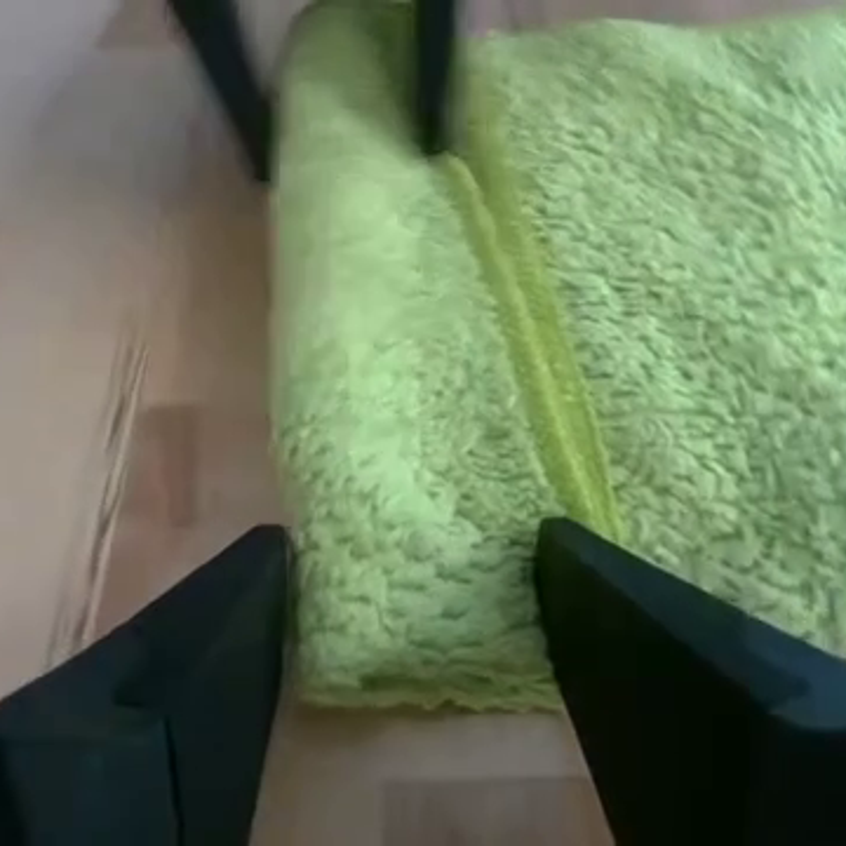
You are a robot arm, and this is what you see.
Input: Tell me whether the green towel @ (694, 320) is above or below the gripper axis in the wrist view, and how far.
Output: Up by 2.7 centimeters
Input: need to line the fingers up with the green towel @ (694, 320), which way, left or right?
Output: Right
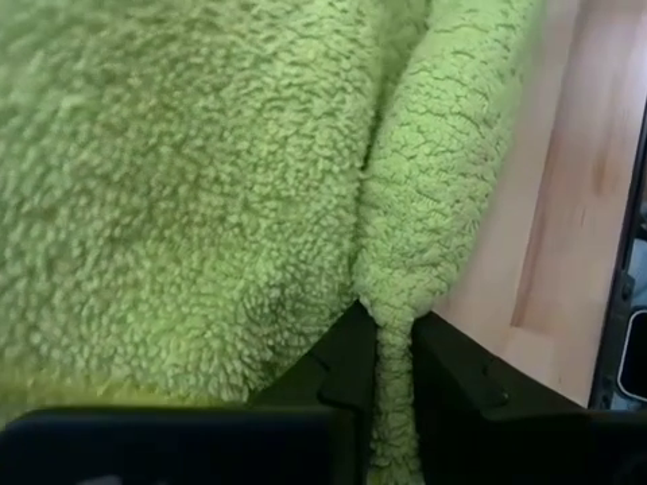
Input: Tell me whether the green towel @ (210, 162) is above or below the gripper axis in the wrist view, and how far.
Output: Up by 4.1 centimeters
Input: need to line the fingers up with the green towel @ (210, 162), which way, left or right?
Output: Left
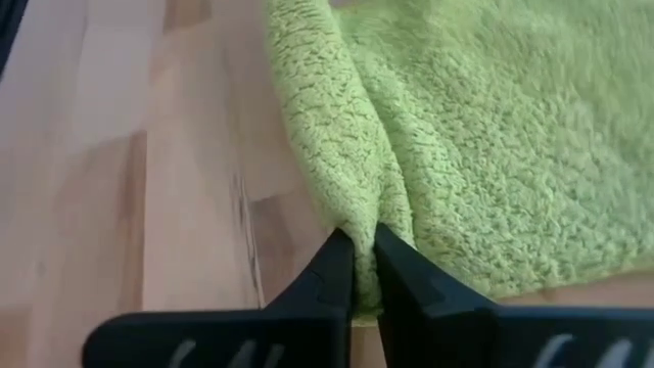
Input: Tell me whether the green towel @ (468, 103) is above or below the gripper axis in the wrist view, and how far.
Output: Up by 3.9 centimeters
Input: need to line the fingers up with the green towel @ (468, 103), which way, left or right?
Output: Right
